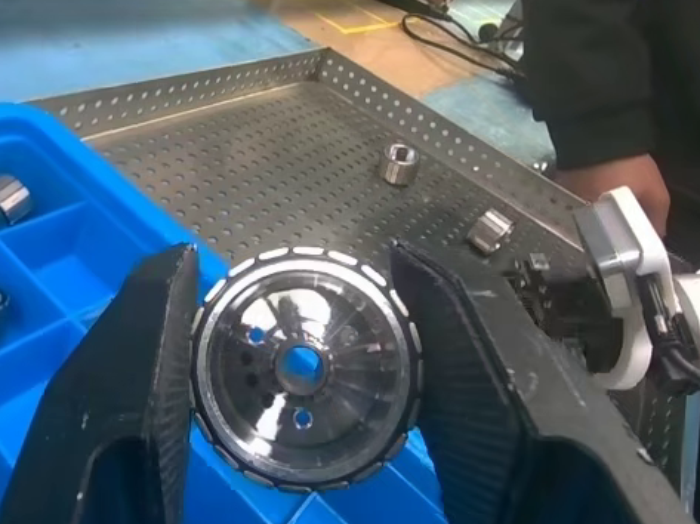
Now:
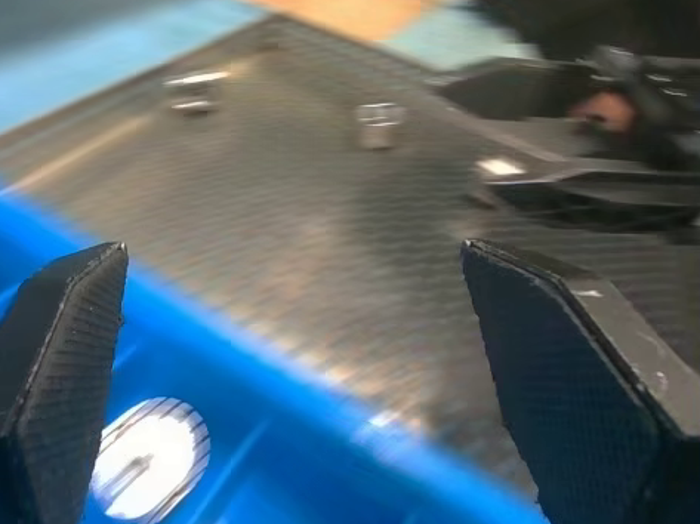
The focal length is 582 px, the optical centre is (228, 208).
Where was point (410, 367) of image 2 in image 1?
hidden
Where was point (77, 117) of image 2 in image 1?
[138, 96]
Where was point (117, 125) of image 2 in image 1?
[170, 111]
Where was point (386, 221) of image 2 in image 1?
[388, 243]
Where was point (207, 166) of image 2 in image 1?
[241, 163]
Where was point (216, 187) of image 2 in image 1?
[245, 181]
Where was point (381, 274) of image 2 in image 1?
hidden
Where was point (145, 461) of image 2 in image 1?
hidden
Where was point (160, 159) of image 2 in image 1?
[201, 148]
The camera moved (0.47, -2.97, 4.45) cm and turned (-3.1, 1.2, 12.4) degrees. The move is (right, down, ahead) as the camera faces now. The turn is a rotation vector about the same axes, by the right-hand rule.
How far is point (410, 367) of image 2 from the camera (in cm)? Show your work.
In image 1: hidden, so can't triangulate
Estimated depth ≈ 28.0 cm
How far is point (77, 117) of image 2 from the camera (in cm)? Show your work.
In image 1: (138, 96)
Lens distortion: small
Corrected for the turn = (138, 96) rotated by (3.1, -1.2, -12.4) degrees = (99, 86)
Shift in y = 86 - 117 = -31 px
Pixels from centre = 86 - 208 = -122 px
Depth = (focal length × move down - pixels from centre × move ahead) / shift = (582 × (-2.97) - (-122) × 4.45) / (-31) = (-1728.54 - (-542.9)) / (-31) = -1185.64 / (-31) = 38.2 cm
